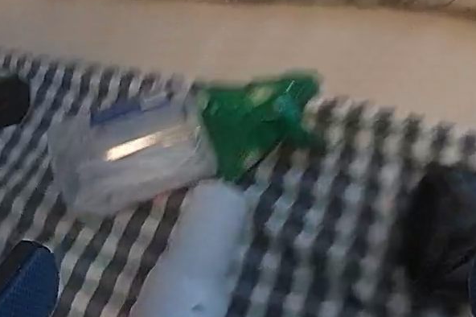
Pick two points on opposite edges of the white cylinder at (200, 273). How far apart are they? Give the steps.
Real span ≈ 3.8 cm
Endpoints: (158, 261), (234, 284)
Apparent span = sqrt((234 - 158)^2 + (284 - 261)^2) = 79 px
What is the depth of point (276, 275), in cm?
24.9
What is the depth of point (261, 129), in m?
0.282
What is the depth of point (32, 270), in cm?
9.4
